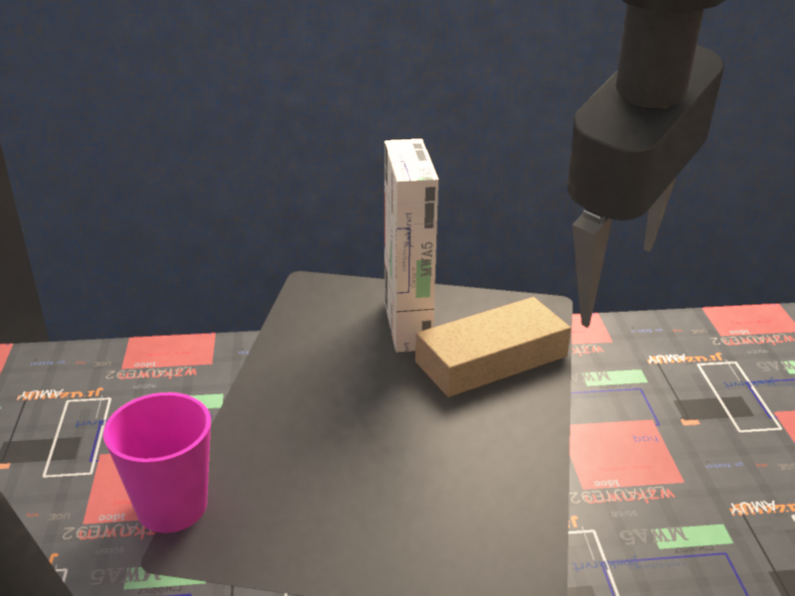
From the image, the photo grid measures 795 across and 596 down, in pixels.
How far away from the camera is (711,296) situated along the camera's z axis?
1.36 meters

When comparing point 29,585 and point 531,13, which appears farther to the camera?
point 531,13

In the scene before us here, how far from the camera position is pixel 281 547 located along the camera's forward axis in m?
0.66

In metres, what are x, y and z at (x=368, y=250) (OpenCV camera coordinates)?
(-0.040, -0.065, 1.258)

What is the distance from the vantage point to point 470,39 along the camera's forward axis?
1.11 metres

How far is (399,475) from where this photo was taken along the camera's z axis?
0.73 meters

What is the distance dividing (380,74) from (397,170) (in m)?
0.38

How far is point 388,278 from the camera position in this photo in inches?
35.03

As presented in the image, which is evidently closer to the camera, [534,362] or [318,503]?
[318,503]

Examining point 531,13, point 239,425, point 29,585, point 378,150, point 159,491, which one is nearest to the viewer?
point 29,585

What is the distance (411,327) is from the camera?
0.85m

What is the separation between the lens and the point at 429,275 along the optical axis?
824 mm

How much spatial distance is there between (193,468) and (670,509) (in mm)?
360

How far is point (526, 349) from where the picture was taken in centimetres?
82.8

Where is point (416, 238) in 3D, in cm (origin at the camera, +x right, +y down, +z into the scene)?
(1.7, -5.2, 80.1)

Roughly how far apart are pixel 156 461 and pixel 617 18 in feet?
2.62

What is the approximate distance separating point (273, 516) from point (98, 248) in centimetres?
64.9
